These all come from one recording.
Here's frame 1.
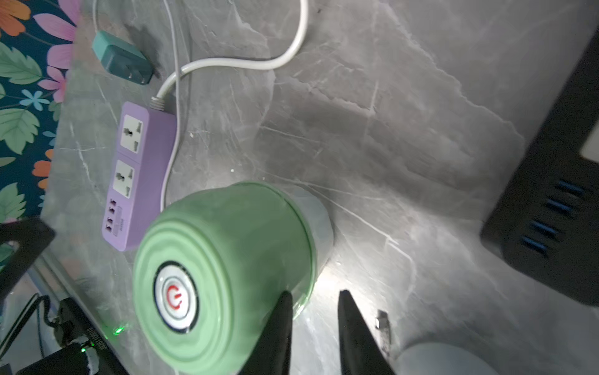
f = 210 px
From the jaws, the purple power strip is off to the left as seen in the photo.
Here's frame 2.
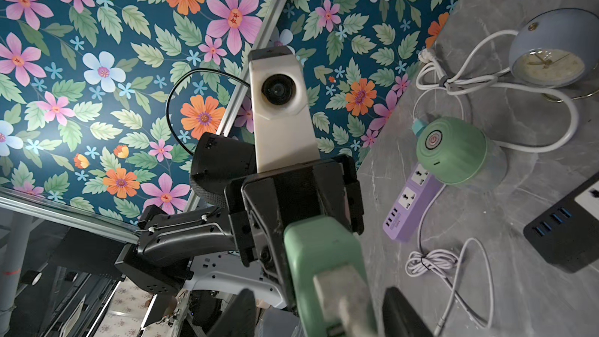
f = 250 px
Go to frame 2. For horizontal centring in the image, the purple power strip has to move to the left.
